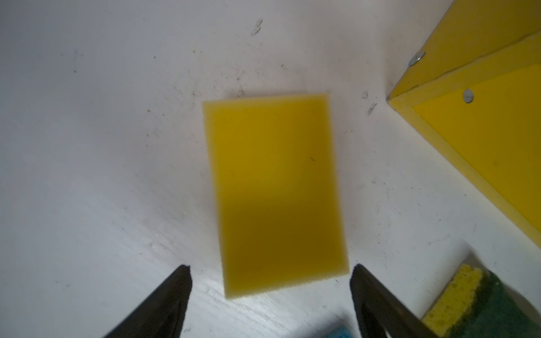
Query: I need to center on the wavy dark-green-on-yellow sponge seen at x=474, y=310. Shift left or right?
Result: Right
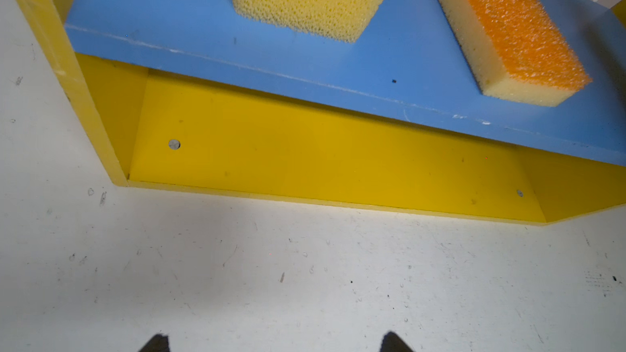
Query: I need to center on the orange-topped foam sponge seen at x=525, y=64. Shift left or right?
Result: Right
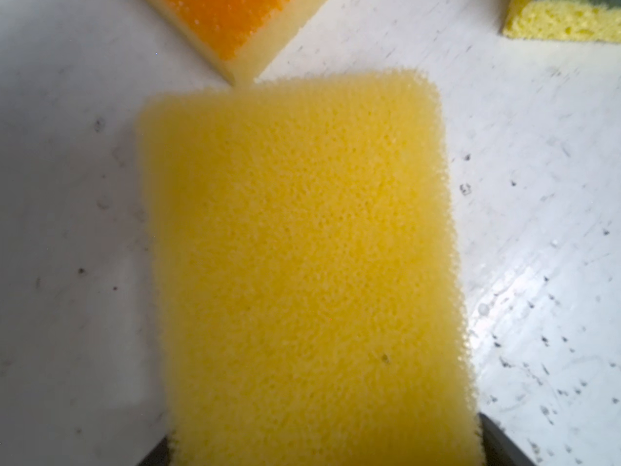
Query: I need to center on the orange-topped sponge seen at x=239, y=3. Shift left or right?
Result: Left
